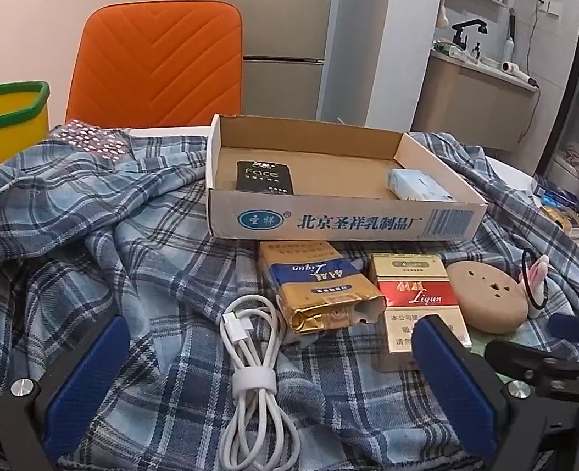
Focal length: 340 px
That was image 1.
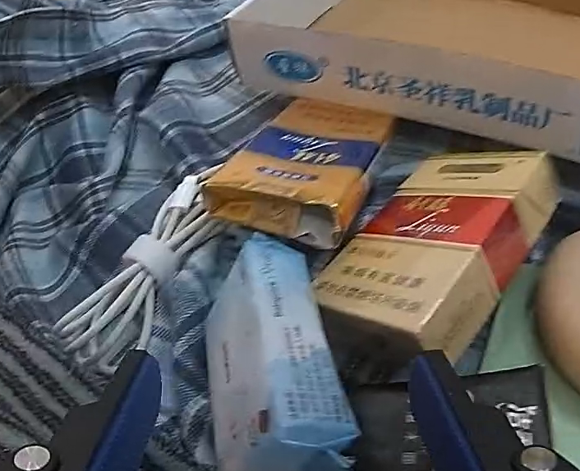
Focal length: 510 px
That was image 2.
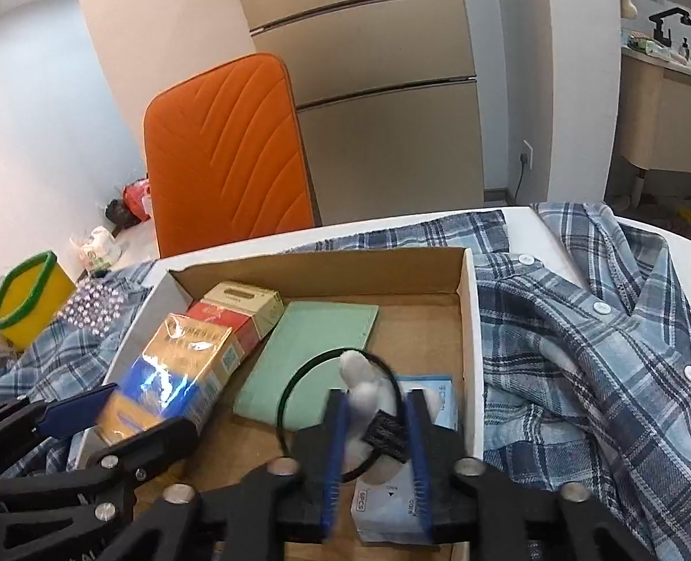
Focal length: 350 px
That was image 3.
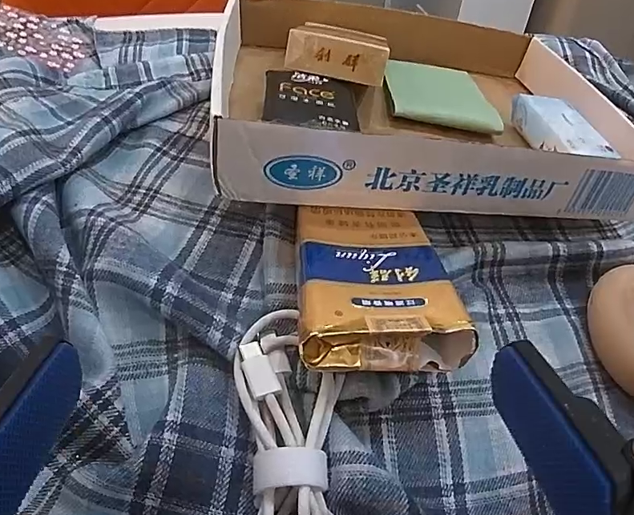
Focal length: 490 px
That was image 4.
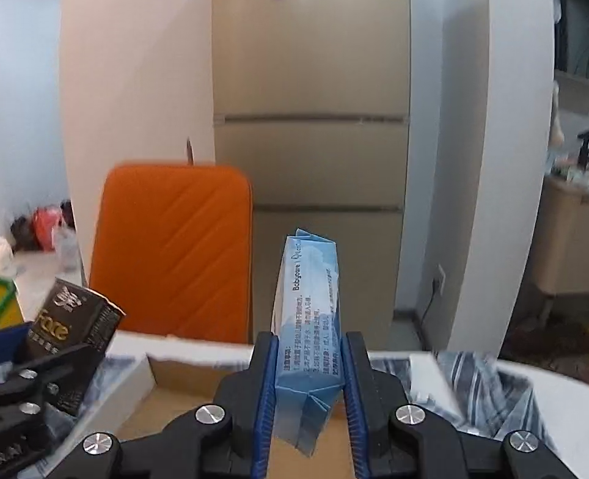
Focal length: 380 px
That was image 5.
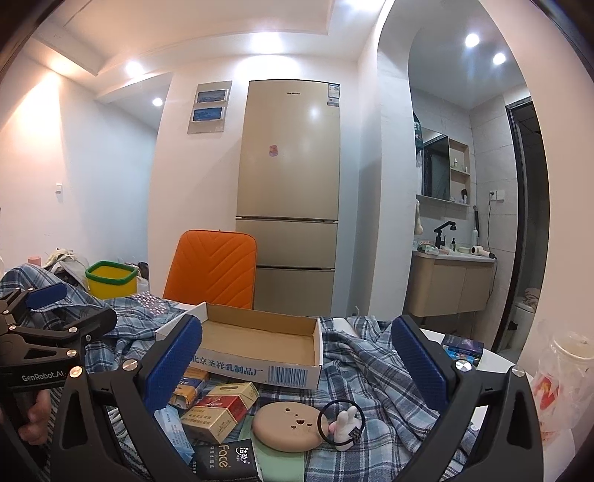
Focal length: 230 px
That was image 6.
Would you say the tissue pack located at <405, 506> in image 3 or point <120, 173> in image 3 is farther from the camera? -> Point <120, 173> in image 3.
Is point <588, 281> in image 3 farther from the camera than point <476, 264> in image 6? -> No.
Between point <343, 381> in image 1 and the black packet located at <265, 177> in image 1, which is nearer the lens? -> Point <343, 381> in image 1.
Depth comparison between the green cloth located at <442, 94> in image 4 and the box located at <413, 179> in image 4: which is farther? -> The green cloth.
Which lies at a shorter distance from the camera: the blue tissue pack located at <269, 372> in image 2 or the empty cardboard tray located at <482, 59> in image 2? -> The blue tissue pack.
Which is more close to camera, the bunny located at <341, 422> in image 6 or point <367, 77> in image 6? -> The bunny located at <341, 422> in image 6.
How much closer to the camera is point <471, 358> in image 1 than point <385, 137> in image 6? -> 42.4 inches.
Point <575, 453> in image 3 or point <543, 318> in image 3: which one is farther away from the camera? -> Point <543, 318> in image 3.
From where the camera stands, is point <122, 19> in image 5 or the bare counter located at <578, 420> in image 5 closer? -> The bare counter located at <578, 420> in image 5.
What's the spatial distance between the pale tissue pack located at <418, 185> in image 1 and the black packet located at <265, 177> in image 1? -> Approximately 5.9 inches.
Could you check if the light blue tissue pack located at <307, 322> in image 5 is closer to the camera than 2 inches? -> No.
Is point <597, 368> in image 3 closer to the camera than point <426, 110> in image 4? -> Yes.
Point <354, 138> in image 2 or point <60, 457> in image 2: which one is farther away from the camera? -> Point <354, 138> in image 2.
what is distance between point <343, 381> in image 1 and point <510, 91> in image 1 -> Approximately 70.1 inches.
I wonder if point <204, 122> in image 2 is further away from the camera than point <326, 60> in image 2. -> Yes.
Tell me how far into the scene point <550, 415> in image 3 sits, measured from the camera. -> Approximately 6.0 inches.
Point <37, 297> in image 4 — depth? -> Approximately 7.0 inches.
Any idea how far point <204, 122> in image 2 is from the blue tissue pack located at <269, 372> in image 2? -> Approximately 7.5 inches.
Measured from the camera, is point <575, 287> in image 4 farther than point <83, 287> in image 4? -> Yes.
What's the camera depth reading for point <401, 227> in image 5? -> Approximately 40.3 inches.
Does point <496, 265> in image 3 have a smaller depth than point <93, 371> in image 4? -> No.
